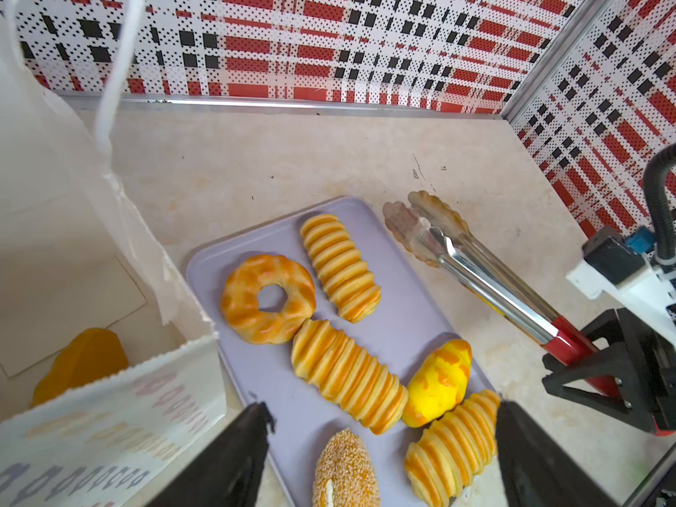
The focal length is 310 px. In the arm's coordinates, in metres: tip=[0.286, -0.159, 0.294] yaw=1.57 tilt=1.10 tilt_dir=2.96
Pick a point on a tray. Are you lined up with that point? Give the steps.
Tray: at (408, 326)
Going straight down, the gripper lands at: (285, 459)
Offset right in the picture ≈ 0.140 m
Offset up in the picture ≈ 0.145 m
Picture right, in the arm's axes = (cos(yaw), sin(yaw)) = (cos(1.57), sin(1.57)) = (0.001, 1.000)
Picture up, in the arm's axes = (-sin(yaw), cos(yaw)) = (-1.000, 0.001)
Move = offset right × picture right + offset up × picture up = 0.140 × (0.001, 1.000) + 0.145 × (-1.000, 0.001) = (-0.145, 0.140) m
Target = tip + move = (0.286, -0.159) + (-0.145, 0.140) = (0.141, -0.019) m
Distance to move = √((-0.145)² + 0.140²) = 0.202 m
Lined up (within 0.02 m)? 0.202 ≥ 0.02, so no
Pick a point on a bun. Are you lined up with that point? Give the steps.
Bun: at (350, 287)
Going straight down, the gripper lands at: (285, 459)
Offset right in the picture ≈ 0.046 m
Offset up in the picture ≈ 0.167 m
Picture right, in the arm's axes = (cos(yaw), sin(yaw)) = (cos(1.57), sin(1.57)) = (0.001, 1.000)
Picture up, in the arm's axes = (-sin(yaw), cos(yaw)) = (-1.000, 0.001)
Move = offset right × picture right + offset up × picture up = 0.046 × (0.001, 1.000) + 0.167 × (-1.000, 0.001) = (-0.167, 0.046) m
Target = tip + move = (0.286, -0.159) + (-0.167, 0.046) = (0.119, -0.113) m
Distance to move = √((-0.167)² + 0.046²) = 0.173 m
Lined up (within 0.02 m)? 0.173 ≥ 0.02, so no
